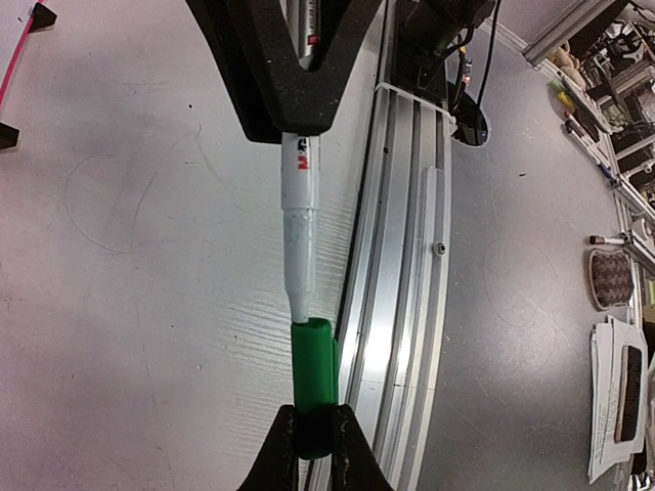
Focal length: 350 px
[request] Now determine: point [277, 53] or point [137, 277], which is farther from the camera?
[reply] point [137, 277]
[request] Looking at this photo, what's the depth of the green cap @ [312, 378]? Report lengths in millimeters. Digits only.
[reply] 85
[request] The marker @ [299, 206] or point [424, 256], which one's closer?
[reply] marker @ [299, 206]
[request] Is point [520, 121] or is point [549, 360] the farther one from the camera?
[reply] point [520, 121]
[request] Now find how far the marker @ [299, 206] is from point [530, 404]. Report lengths in millimeters. Digits only.
[reply] 354
[request] From the camera, how far is point [530, 404]? Report lengths in millimeters. Digits only.
[reply] 290
[request] Let me know the depth of point [572, 438]. Report lengths in millimeters. Digits only.
[reply] 300
